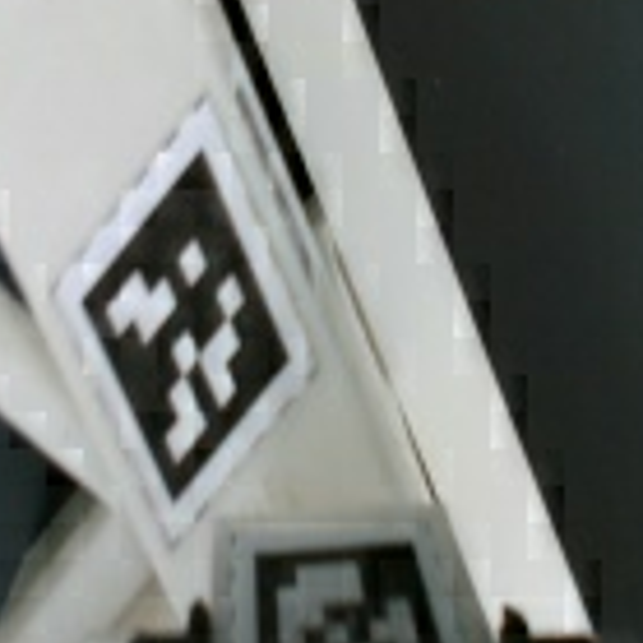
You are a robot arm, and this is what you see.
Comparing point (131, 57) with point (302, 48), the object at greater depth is point (302, 48).
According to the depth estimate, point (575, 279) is 0.203 m from the camera.
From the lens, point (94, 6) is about 0.088 m away.
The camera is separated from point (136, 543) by 0.108 m.
